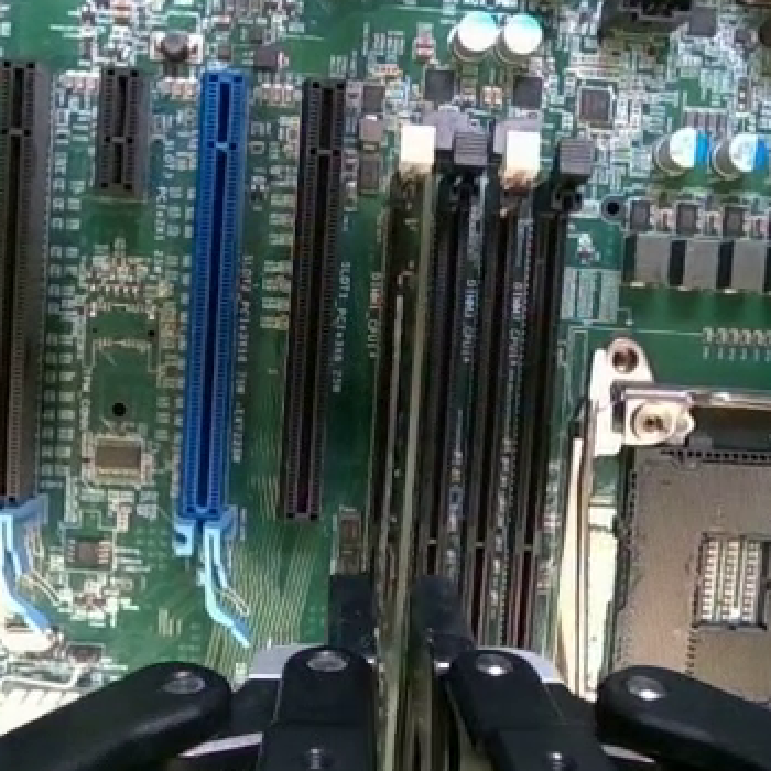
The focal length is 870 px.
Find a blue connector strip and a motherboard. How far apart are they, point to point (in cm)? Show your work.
Blue connector strip: pixel (203, 523), depth ≈ 17.6 cm
Motherboard: pixel (188, 252), depth ≈ 18.2 cm
Difference across the image ≈ 5.6 cm
Depth difference = 18.2 - 17.6 = 0.6 cm
Straight-line distance = sqrt(difference across the image^2 + depth difference^2) = sqrt(5.6^2 + 0.6^2) = 5.6 cm
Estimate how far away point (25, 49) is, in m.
0.178
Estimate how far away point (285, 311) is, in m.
0.183
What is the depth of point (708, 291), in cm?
18.5
